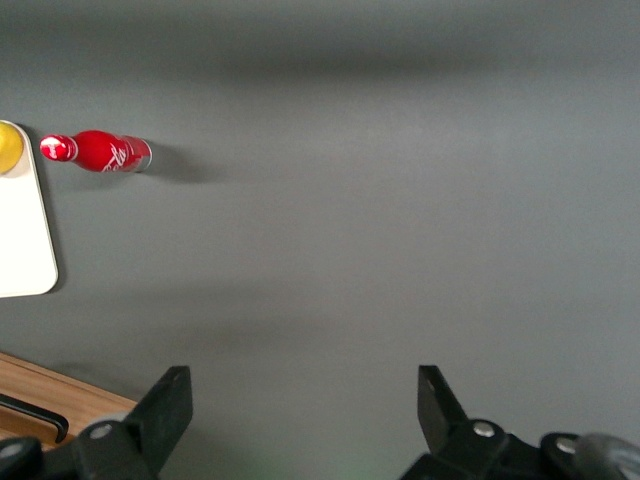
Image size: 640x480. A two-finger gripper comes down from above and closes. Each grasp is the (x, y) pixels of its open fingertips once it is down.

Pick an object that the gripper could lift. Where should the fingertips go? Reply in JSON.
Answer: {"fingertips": [[76, 178], [77, 122]]}

